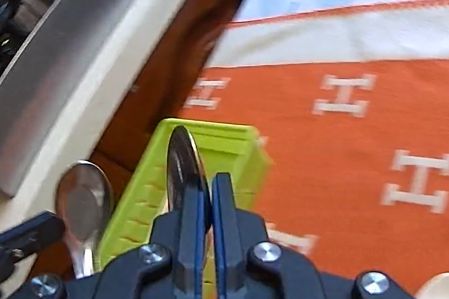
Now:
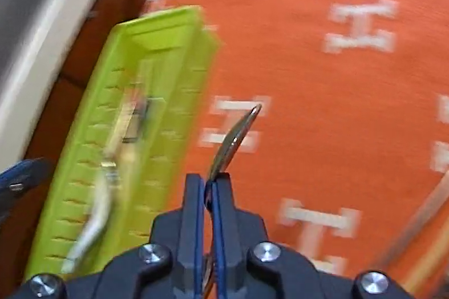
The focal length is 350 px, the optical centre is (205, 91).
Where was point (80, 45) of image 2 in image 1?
[118, 120]
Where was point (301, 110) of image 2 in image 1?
[346, 259]
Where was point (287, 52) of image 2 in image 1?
[341, 192]
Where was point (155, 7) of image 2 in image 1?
[203, 94]
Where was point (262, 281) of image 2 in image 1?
on the gripper
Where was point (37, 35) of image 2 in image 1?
[74, 105]
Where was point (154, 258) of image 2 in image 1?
on the gripper
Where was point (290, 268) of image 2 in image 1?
on the gripper
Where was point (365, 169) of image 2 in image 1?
out of view
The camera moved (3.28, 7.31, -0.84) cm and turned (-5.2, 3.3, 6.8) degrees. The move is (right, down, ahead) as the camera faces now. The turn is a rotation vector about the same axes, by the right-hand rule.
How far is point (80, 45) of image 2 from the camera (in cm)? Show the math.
Match in image 1: (118, 120)
Lens distortion: too large to triangulate
Estimated depth ≈ 44.3 cm
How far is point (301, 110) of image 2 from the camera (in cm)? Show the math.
Match in image 1: (346, 259)
Lens distortion: too large to triangulate
Estimated depth ≈ 23.4 cm
